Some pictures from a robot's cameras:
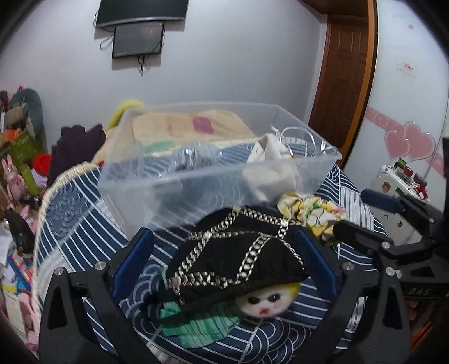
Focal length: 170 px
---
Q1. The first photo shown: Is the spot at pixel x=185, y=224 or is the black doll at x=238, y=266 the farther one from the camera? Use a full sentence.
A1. Between the spot at pixel x=185, y=224 and the black doll at x=238, y=266, the more distant from the lens is the spot at pixel x=185, y=224.

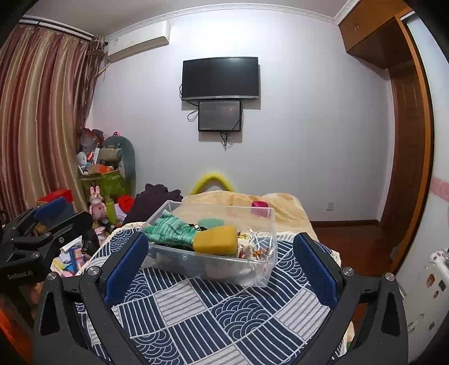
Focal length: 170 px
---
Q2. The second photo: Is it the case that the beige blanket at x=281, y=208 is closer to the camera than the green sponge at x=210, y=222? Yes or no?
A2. No

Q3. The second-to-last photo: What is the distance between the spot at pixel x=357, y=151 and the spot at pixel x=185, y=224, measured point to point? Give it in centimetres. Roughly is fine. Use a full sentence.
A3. The spot at pixel x=357, y=151 and the spot at pixel x=185, y=224 sit about 141 cm from each other.

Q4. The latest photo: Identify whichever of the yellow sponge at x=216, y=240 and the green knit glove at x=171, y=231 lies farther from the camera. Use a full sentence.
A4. Out of the yellow sponge at x=216, y=240 and the green knit glove at x=171, y=231, the one further from the camera is the green knit glove.

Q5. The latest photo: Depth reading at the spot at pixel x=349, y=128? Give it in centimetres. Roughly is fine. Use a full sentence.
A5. The depth of the spot at pixel x=349, y=128 is 135 cm.

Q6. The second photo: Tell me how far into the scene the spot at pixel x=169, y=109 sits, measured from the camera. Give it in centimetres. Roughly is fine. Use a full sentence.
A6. The estimated depth of the spot at pixel x=169, y=109 from the camera is 158 cm.

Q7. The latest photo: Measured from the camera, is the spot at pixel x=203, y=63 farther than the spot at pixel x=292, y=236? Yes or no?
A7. Yes

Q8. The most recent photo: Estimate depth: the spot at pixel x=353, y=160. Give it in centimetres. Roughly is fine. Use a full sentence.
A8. The distance from the camera to the spot at pixel x=353, y=160 is 144 cm.

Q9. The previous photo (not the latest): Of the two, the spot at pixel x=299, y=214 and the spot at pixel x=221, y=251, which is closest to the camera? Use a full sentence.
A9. The spot at pixel x=299, y=214 and the spot at pixel x=221, y=251 differ in depth, and the closer of them is the spot at pixel x=221, y=251.

